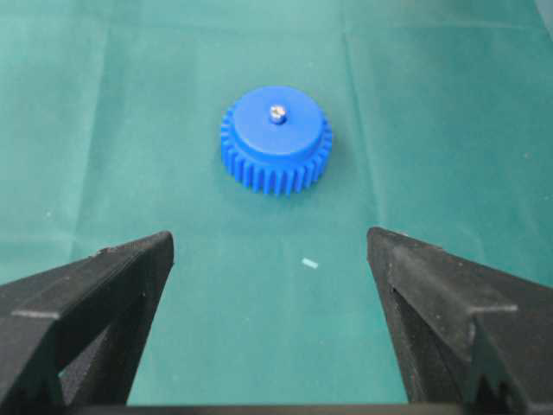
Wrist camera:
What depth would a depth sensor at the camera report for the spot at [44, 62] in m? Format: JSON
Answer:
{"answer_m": 0.508}
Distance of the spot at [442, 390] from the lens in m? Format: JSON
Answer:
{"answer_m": 0.118}
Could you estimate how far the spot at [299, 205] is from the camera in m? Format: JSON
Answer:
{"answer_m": 0.442}
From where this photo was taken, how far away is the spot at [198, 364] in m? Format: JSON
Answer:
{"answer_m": 0.367}
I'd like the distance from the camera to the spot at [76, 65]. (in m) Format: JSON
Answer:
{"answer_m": 0.509}
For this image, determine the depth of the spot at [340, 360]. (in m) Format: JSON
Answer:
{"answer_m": 0.374}
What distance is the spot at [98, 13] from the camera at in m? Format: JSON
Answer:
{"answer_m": 0.550}
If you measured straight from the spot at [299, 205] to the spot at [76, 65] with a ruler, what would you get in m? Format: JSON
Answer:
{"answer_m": 0.246}
